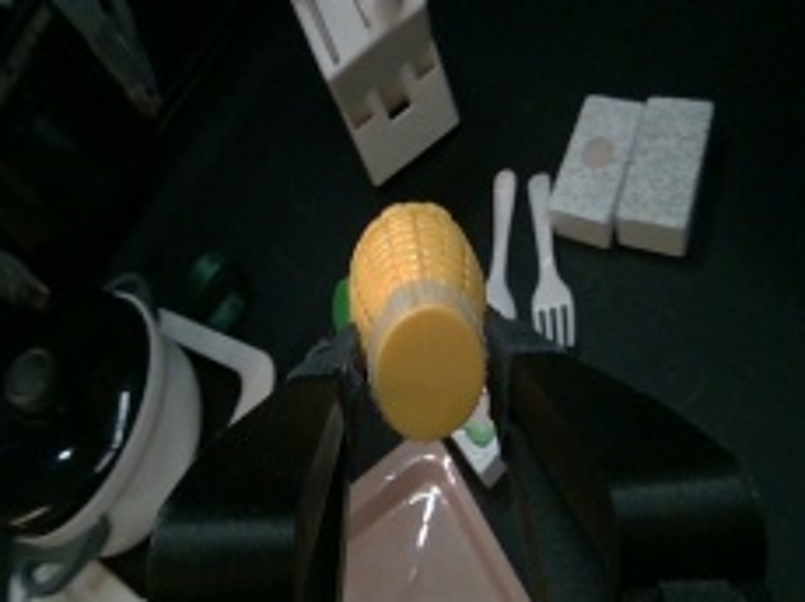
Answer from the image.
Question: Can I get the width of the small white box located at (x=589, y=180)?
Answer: Around 3.7 cm

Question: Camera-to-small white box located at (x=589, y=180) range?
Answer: Around 32.8 cm

